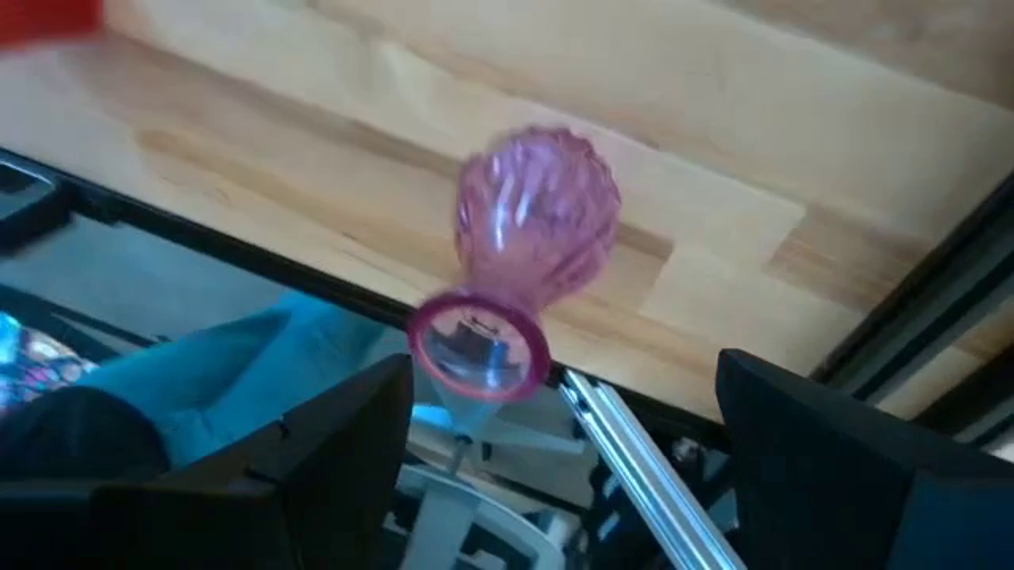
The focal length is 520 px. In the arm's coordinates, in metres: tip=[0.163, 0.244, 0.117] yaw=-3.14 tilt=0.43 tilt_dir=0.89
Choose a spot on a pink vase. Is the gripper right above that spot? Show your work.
Pink vase: at (531, 238)
Going straight down, the gripper lands at: (632, 138)
Error right in the image ≈ -0.021 m
Error up in the image ≈ -0.004 m
Image right, in the arm's axes = (cos(yaw), sin(yaw)) = (cos(-3.14), sin(-3.14)) = (-1.000, -0.002)
Image up, in the arm's axes = (-sin(yaw), cos(yaw)) = (0.002, -1.000)
Move = error right * image right + error up * image up = -0.021 * (-1.000, -0.002) + (-0.004) * (0.002, -1.000) = (0.021, 0.004) m
New position = tip + move = (0.163, 0.244) + (0.021, 0.004) = (0.184, 0.248) m
Distance to move = sqrt(0.021^2 + 0.004^2) = 0.021 m
Lined up (within 0.02 m)? 0.021 >= 0.02, so no
